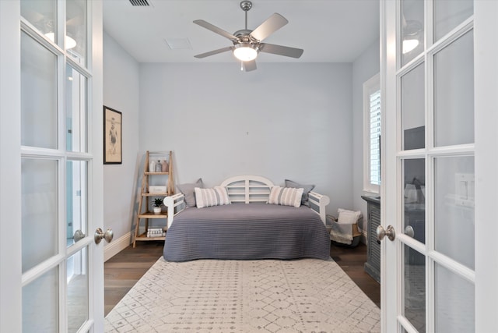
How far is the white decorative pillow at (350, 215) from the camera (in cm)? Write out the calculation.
Endpoints: (337, 213), (361, 216)
True size ~ 33.7 cm
Size in pixels = sqrt((361 - 337)**2 + (216 - 213)**2) = 24 px
Focal length ~ 270 px
Depth = focal length * true size / size in pixels = 270 * 33.7 / 24 = 379.1 cm
